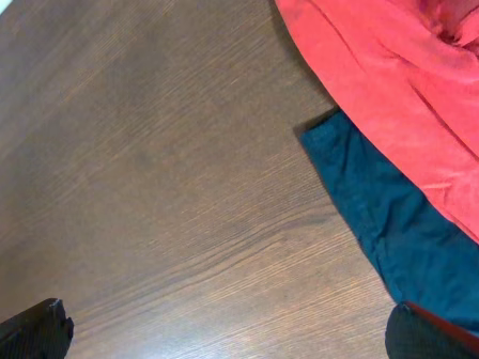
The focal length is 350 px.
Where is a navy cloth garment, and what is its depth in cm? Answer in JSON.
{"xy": [436, 268], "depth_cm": 30.4}
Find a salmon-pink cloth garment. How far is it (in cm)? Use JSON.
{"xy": [446, 73], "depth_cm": 26.2}
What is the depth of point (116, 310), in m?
0.443
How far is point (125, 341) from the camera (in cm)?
44.5
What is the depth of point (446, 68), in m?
0.261
